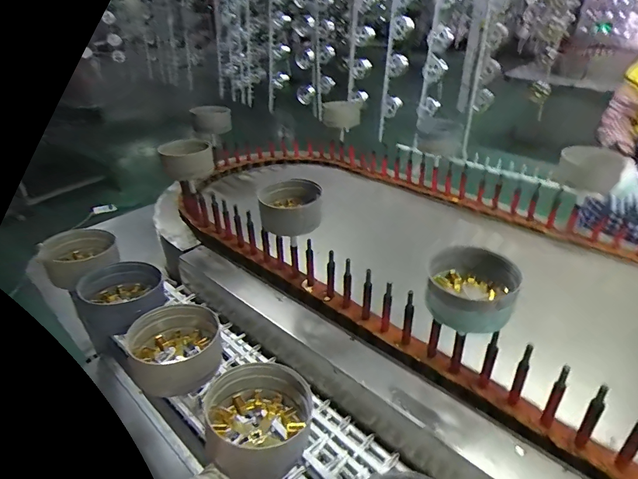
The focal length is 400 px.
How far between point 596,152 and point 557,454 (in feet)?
2.484

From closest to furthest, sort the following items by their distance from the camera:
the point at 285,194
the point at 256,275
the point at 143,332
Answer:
the point at 143,332 → the point at 285,194 → the point at 256,275

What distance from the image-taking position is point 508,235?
1186 millimetres

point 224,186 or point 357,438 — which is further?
point 224,186

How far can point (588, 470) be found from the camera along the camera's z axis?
0.592 meters

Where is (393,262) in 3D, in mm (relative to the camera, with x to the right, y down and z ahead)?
(283, 88, 1518)

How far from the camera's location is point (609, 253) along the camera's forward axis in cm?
107.8

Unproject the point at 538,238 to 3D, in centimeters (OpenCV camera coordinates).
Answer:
(63.4, -0.3, 115.4)

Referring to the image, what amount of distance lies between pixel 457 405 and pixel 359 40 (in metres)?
2.486

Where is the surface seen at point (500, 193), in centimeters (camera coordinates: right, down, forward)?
(55.8, -14.1, 122.6)

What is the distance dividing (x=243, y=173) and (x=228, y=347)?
87.0 cm

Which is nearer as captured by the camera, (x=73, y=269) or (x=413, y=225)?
(x=73, y=269)

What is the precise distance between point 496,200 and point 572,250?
0.264 meters

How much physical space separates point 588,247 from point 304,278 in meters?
0.798

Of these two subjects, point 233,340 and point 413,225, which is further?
point 413,225

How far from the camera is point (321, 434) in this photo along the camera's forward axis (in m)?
0.753

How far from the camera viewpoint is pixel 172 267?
1113 millimetres

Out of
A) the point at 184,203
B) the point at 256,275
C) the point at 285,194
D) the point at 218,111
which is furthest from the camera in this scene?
the point at 218,111

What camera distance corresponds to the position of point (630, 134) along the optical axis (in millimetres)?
1324

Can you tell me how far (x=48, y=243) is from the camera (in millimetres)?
789

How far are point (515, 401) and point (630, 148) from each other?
44.51 inches

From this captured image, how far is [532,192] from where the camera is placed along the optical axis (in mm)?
1166

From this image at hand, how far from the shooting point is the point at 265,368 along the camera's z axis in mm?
571
